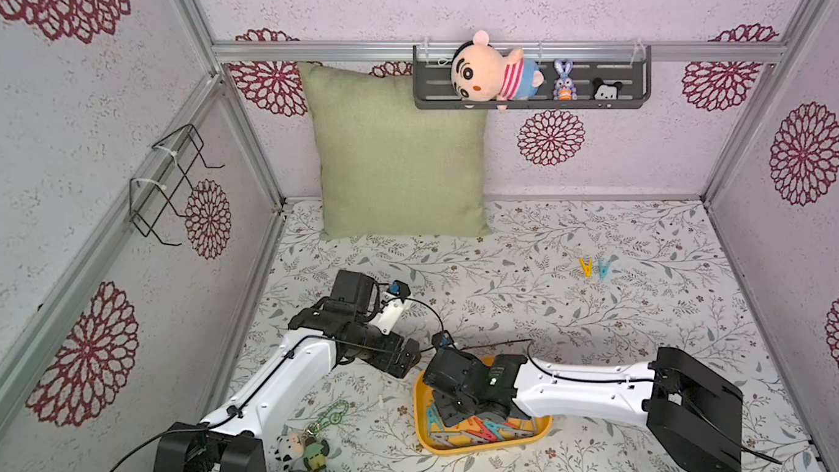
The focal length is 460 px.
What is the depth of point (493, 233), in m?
1.173
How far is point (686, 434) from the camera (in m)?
0.454
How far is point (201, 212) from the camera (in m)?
0.953
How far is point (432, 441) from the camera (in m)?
0.837
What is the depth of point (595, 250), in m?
1.139
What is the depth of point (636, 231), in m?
1.178
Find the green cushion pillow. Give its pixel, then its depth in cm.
(402, 156), 100.0 cm
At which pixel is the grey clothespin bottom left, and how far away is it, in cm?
(440, 436), 83.6 cm
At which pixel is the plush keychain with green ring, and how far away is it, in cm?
(304, 443), 82.5 cm
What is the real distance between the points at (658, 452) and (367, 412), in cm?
54.6
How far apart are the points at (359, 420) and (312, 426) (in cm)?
8.6
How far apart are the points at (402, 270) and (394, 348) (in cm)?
35.0
